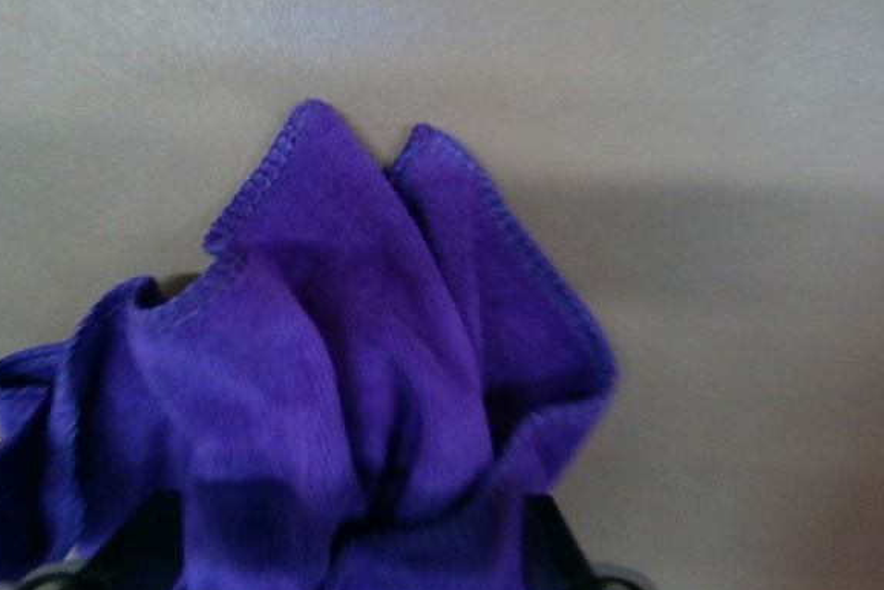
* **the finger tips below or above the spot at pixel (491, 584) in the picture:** above
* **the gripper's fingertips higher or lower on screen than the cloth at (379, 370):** lower
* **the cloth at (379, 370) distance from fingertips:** 0.046 m
